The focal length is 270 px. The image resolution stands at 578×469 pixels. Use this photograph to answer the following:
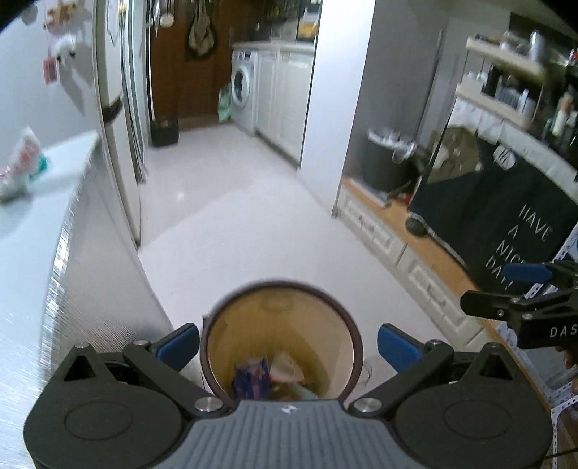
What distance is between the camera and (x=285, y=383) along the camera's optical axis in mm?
504

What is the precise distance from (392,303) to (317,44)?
55.19 inches

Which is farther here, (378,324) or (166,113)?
(166,113)

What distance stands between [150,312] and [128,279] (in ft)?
0.328

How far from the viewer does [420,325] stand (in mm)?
1034

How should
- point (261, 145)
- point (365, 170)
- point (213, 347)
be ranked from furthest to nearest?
point (261, 145)
point (365, 170)
point (213, 347)

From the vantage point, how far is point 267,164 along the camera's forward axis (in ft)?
6.211

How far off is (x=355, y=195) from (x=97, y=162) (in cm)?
116.7

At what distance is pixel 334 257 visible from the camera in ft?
4.181

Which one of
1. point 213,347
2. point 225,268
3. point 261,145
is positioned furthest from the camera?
point 261,145

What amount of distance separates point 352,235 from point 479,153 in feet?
2.617

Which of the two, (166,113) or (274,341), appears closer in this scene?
(274,341)

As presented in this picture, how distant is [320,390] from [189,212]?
1216mm

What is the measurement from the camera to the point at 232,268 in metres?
1.161

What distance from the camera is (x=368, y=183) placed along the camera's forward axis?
1274mm

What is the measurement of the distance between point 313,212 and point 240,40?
2.345 metres

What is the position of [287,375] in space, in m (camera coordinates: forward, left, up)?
(0.516, 0.003, -0.226)

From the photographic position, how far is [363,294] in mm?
1132

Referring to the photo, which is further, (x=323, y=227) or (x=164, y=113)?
(x=164, y=113)

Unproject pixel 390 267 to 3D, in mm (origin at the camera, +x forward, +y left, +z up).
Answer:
(1217, -482, -18)

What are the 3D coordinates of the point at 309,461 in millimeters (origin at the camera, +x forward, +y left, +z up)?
(40, -4, -36)

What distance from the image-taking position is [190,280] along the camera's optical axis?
42.90 inches

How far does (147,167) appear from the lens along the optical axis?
1766 mm
